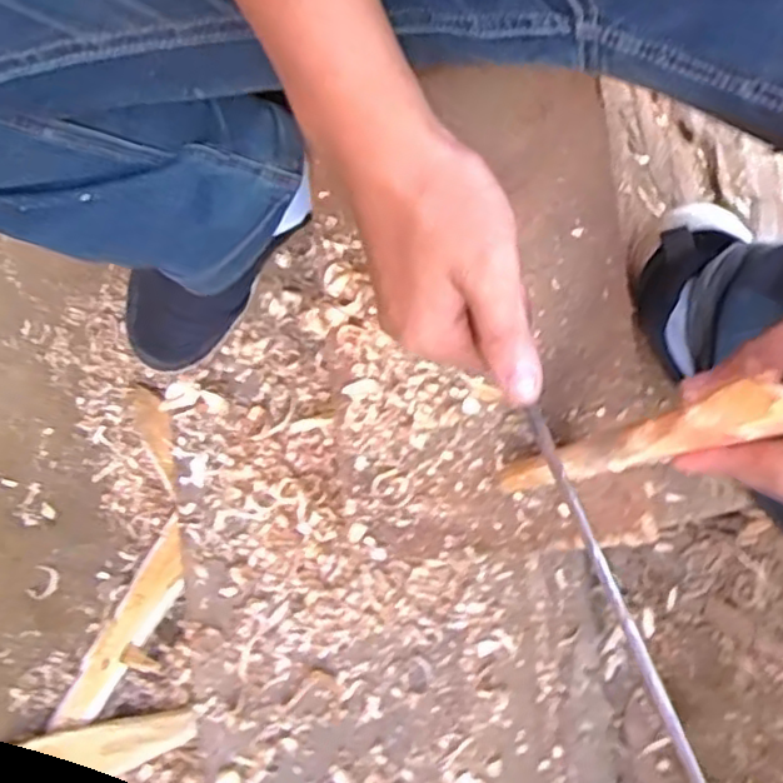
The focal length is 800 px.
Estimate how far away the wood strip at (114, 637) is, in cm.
81.0
